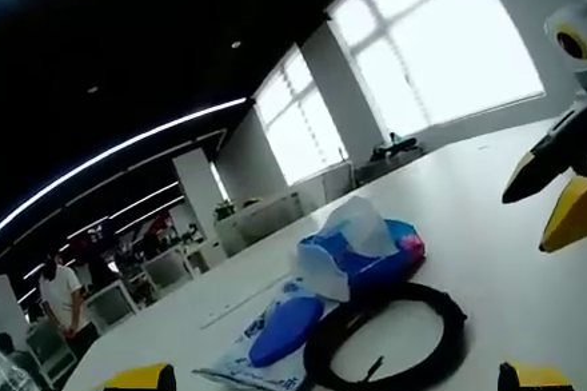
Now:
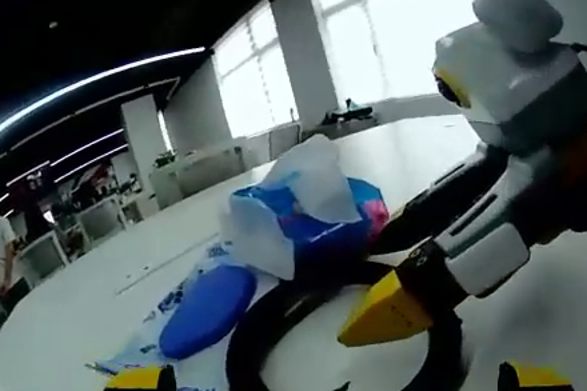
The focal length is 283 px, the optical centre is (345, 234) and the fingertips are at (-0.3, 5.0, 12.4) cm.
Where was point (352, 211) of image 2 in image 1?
[391, 246]
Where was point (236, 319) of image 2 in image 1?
[309, 332]
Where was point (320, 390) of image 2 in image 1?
[370, 369]
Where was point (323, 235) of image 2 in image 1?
[369, 267]
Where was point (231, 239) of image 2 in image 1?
[301, 276]
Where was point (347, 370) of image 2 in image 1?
[390, 354]
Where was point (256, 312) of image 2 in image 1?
[326, 325]
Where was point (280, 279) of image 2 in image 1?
[340, 302]
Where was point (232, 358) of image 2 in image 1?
[309, 355]
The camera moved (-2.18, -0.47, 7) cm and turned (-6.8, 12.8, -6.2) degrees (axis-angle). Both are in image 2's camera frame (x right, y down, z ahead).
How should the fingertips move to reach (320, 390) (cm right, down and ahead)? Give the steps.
Match in image 1: (370, 369)
Lens distortion: large, but it has little effect on this depth
Corrected for the turn = (370, 369) rotated by (6.8, -12.8, 6.2) degrees = (294, 329)
Parallax in y = 329 - 390 = -61 px
Pixels from centre = 329 - 234 = 95 px
Depth = (focal length * move down - pixels from centre * move ahead) / parallax = (283 * (-0.47) - 95 * 7) / (-61) = (-133.01 - 665) / (-61) = -798.01 / (-61) = 13.1 cm
Right of the camera ≈ -1.3 cm
Down from the camera ≈ 8.1 cm
From the fingertips = (right, down, depth) - fingertips = (-1.3, 8.1, 13.1) - (-0.3, 5.0, 12.4) = (-1.0, 3.1, 0.7) cm
Between the fingers? no
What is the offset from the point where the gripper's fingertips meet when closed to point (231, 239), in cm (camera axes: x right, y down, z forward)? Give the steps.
Match in image 1: (301, 276)
Lens distortion: small
Corrected for the turn = (301, 276) rotated by (6.8, -12.8, 6.2) degrees = (231, 235)
Parallax in y = 235 - 239 = -4 px, too small to triangulate
Estimated depth ≈ 22.6 cm
Right of the camera ≈ -9.7 cm
Down from the camera ≈ 0.4 cm
From the fingertips = (right, down, depth) - fingertips = (-9.7, 0.4, 22.6) - (-0.3, 5.0, 12.4) = (-9.4, -4.6, 10.2) cm
Between the fingers? no
